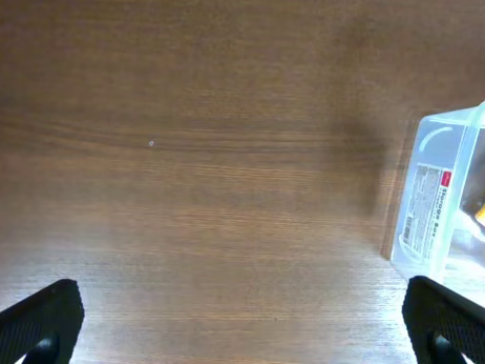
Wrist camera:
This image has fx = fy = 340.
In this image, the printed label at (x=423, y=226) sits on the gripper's right.
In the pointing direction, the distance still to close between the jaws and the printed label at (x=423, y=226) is 0.175 metres.
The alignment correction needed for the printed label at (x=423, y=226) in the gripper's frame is 0.154 metres to the right and 0.097 metres down.
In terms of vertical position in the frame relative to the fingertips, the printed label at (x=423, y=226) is further up.
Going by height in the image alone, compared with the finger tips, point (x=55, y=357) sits lower.
